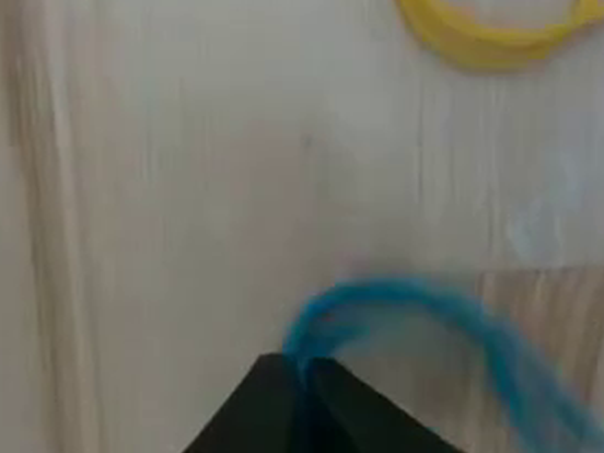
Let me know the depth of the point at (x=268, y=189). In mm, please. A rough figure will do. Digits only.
102
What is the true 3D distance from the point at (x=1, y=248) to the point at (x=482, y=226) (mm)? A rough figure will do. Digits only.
70
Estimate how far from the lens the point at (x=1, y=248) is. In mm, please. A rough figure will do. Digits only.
99
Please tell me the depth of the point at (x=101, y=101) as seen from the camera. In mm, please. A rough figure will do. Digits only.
98
